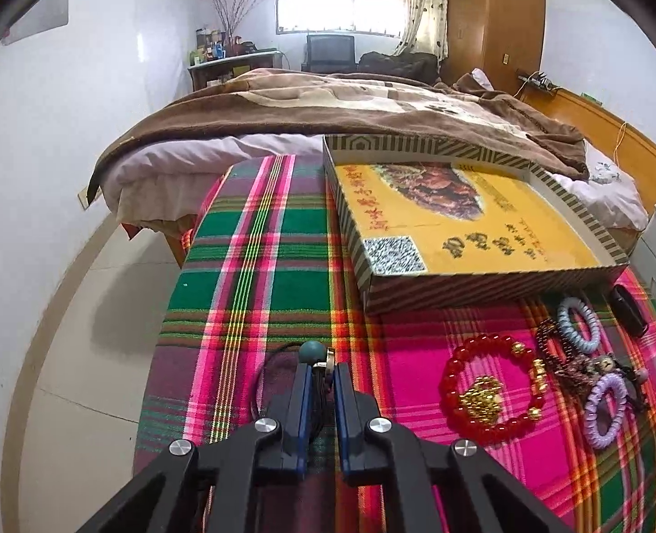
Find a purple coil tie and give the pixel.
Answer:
[596,430]

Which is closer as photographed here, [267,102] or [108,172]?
[108,172]

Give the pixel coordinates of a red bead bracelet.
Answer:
[463, 358]

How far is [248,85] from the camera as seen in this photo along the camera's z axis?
79.4 centimetres

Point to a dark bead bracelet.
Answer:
(558, 358)

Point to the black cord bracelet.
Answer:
[312, 351]

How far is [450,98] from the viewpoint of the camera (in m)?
1.248

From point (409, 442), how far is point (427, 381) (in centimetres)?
7.6

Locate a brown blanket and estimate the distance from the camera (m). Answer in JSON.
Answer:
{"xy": [328, 105], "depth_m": 0.737}

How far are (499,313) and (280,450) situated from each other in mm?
168

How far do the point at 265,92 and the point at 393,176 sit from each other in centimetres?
62.4

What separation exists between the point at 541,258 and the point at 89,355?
112.5cm

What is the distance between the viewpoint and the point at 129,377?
60.2 centimetres

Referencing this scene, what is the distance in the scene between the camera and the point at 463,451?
56 mm

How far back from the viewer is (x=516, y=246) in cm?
21.4

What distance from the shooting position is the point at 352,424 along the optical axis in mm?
75

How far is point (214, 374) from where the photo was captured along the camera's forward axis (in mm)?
133

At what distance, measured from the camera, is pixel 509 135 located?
799mm

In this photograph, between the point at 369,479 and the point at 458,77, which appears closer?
the point at 369,479

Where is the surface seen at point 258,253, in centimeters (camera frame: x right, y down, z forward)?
(-5.2, -1.0, 20.3)

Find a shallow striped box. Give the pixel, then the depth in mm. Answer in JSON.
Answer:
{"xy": [463, 290], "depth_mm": 152}

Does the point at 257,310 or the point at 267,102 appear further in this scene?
the point at 267,102

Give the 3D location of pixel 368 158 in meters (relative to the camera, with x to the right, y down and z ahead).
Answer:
(0.049, -0.132, 0.319)
